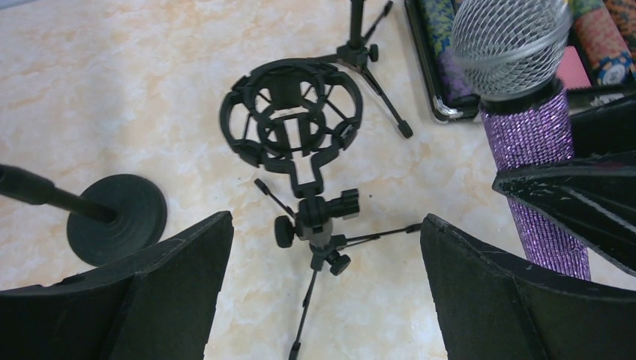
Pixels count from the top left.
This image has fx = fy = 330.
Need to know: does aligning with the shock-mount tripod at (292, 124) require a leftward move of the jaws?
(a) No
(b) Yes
b
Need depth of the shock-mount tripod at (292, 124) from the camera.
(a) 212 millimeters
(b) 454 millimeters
a
